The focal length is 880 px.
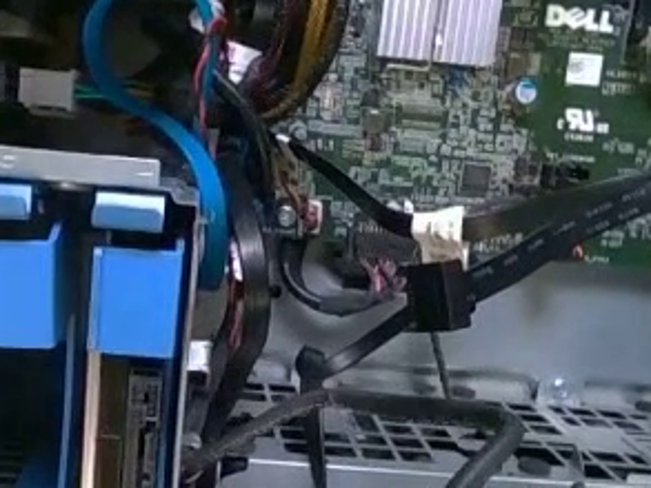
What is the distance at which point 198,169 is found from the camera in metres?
0.247

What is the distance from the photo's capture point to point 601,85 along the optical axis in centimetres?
35.4

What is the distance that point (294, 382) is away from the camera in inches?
13.79

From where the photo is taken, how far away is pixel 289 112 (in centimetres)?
28.2

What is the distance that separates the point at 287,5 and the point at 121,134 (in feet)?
0.203

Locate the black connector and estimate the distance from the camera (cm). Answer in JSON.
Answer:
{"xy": [436, 293], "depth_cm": 17.6}

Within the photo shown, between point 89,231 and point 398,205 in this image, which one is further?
point 398,205

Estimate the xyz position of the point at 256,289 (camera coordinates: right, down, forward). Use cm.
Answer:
(-1.9, 1.3, 24.3)

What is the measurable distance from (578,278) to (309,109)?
13.4cm

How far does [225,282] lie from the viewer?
270 millimetres

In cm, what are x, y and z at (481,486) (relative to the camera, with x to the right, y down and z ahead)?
(5.0, 7.9, 28.6)

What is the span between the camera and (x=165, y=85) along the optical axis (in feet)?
0.907

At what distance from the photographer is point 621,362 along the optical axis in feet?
1.274

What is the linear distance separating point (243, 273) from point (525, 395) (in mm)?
187

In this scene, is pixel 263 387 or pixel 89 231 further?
pixel 263 387

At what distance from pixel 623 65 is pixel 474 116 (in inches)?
2.33

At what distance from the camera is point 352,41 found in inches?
13.31

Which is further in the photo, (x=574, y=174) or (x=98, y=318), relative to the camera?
(x=574, y=174)
